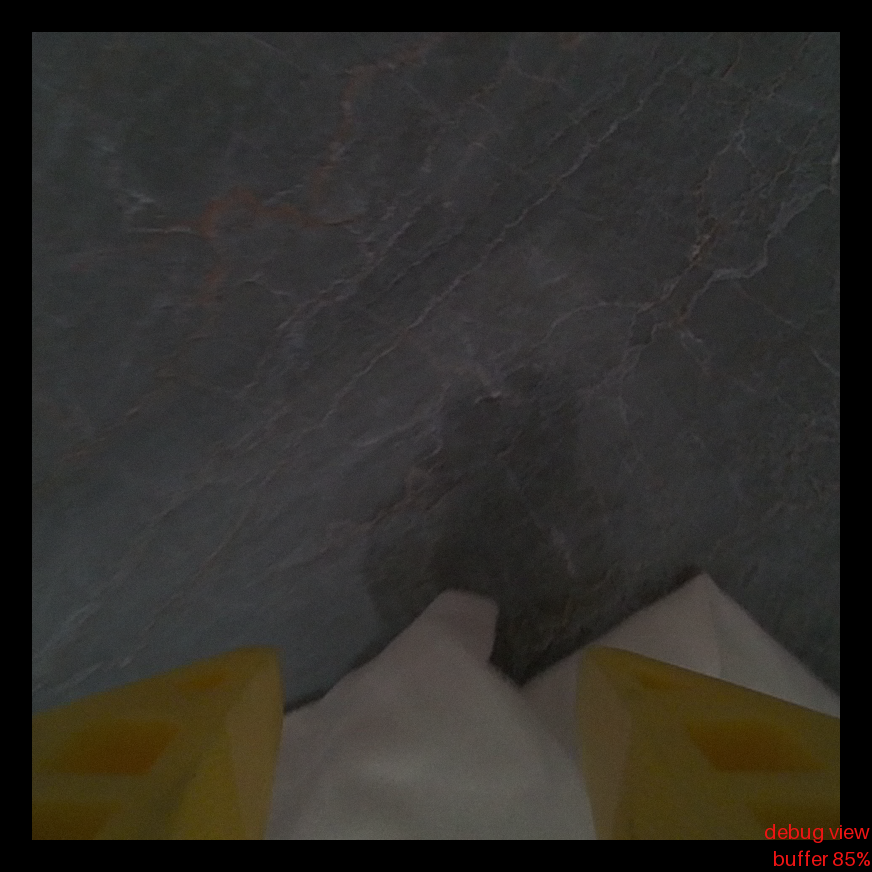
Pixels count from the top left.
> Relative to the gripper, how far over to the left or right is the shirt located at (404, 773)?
left: 5mm
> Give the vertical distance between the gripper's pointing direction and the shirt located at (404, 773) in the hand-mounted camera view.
down: 44mm
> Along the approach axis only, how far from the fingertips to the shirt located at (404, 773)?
17mm
